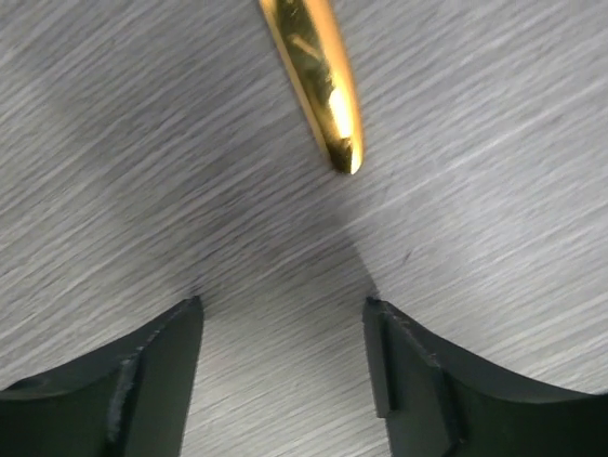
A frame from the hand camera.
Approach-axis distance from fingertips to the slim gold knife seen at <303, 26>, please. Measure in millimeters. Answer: 40 millimeters
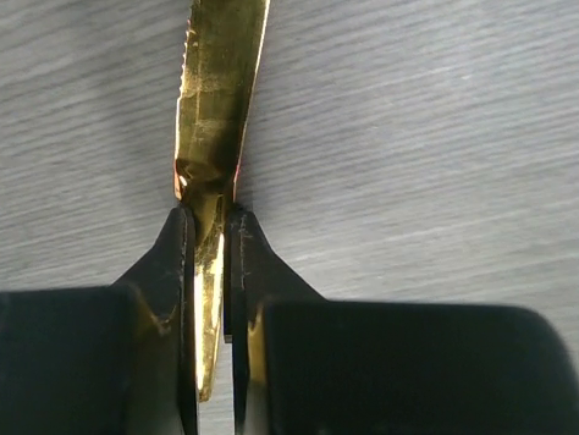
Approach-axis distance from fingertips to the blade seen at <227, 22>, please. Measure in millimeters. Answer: 16 millimeters
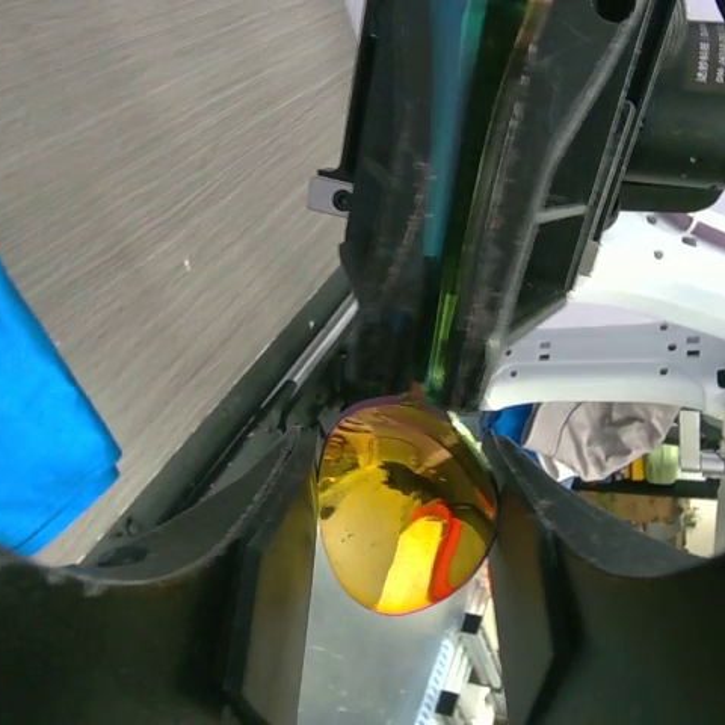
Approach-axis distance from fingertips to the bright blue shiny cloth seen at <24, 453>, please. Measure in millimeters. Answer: 73 millimeters
